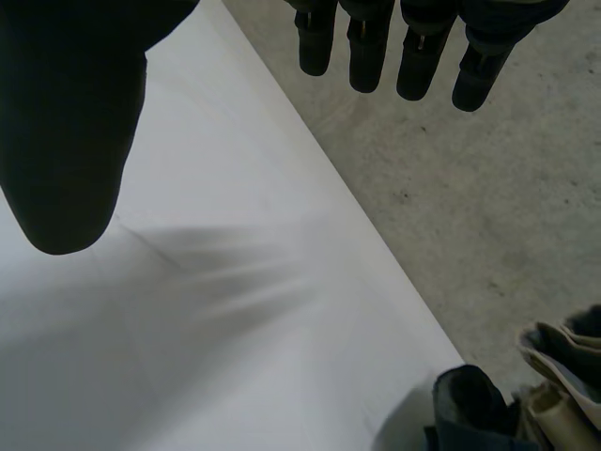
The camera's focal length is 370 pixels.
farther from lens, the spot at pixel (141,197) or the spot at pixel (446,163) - The spot at pixel (446,163)
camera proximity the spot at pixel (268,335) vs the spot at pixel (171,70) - The spot at pixel (268,335)
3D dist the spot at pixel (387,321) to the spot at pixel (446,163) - 0.316 m
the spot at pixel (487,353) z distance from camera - 0.593 m
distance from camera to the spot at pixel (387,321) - 0.441 m
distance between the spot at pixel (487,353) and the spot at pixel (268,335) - 0.488 m
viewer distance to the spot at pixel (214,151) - 0.356 m
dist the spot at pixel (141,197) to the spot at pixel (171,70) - 0.212 m
